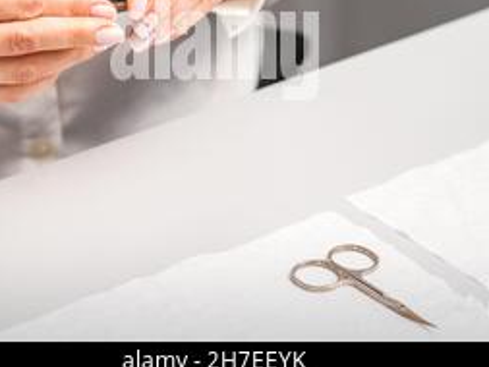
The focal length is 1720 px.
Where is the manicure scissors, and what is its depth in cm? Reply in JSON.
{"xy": [352, 279], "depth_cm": 101.2}
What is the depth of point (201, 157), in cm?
116.4
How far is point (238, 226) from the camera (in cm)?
108.0
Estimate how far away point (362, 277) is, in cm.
101.7
